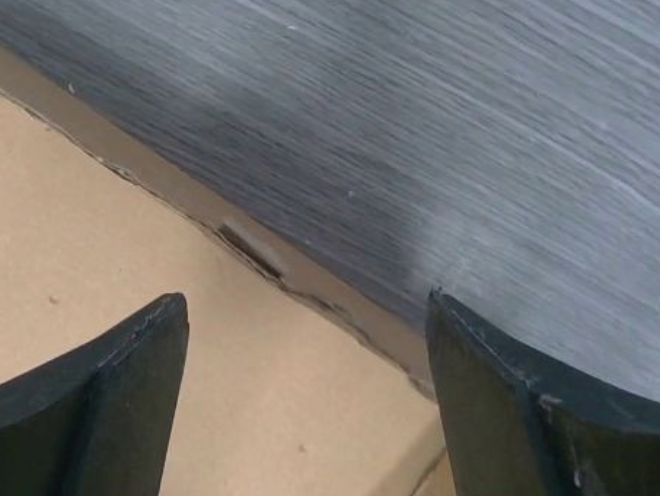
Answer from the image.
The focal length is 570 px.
### Camera distance of the surface at (598, 44)? Report lengths in cm.
19.0cm

### Tell me if the surface at (306, 111) is nearer to the camera than 10cm. Return a boolean.
false

### What's the length of the vector from the surface at (609, 350) to the surface at (306, 111)? Report lengths in cm.
14.3cm

### How far back from the lens is the surface at (609, 350)? Report lengths in cm.
21.8cm

### camera to the surface at (410, 387) distance pls
Report lengths in cm.
22.3cm

